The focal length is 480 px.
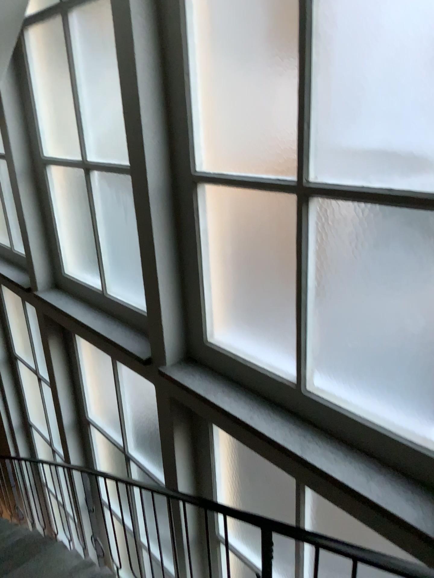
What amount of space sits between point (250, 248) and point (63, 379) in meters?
2.57

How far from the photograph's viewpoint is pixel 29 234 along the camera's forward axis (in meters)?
3.66

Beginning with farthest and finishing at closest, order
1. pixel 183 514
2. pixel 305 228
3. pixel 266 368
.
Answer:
pixel 183 514 → pixel 266 368 → pixel 305 228

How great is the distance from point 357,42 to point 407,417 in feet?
4.00

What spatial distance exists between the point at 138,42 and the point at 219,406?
1610 mm

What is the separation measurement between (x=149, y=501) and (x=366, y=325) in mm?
1634

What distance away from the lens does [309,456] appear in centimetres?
183

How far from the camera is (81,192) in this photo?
3338mm

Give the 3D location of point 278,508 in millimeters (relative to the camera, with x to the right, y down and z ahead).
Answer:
(295, 1075, 2289)

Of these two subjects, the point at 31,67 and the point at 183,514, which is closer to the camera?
the point at 183,514

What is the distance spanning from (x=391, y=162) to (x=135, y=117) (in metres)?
1.18

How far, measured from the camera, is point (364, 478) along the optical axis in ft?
5.61

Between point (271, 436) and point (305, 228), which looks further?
point (271, 436)

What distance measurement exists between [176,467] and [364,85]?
88.0 inches

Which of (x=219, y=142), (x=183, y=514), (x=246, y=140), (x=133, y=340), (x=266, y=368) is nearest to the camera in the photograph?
(x=246, y=140)

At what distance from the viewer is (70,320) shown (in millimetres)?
3326

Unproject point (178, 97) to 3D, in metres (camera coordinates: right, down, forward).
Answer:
(-0.16, -0.81, 2.10)

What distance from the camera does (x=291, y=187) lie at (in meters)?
1.75

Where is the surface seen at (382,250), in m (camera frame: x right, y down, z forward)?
(0.54, -0.10, 1.55)

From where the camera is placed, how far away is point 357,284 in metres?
1.66

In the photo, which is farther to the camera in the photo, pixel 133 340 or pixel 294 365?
pixel 133 340

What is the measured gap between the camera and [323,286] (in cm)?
178

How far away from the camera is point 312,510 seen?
2.15 meters
